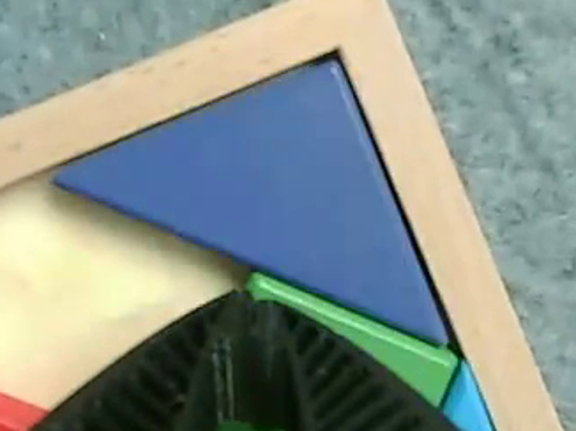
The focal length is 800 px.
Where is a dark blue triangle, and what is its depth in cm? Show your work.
Position in the image: (265, 175)
Edges: (248, 263), (332, 61)
Span in the image = sqrt((332 - 248)**2 + (263 - 61)**2) = 219 px
Physical span ~ 3.4 cm
Depth = focal length * physical span / span in the image = 800 * 3.4 / 219 = 12.4 cm
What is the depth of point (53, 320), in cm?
12.8
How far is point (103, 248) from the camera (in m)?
0.13
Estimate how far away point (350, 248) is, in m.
0.12
